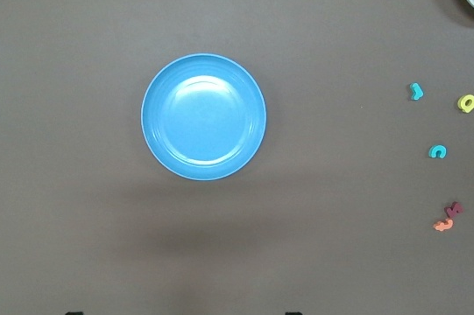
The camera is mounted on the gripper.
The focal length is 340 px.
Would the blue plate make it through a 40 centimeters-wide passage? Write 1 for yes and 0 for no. 1
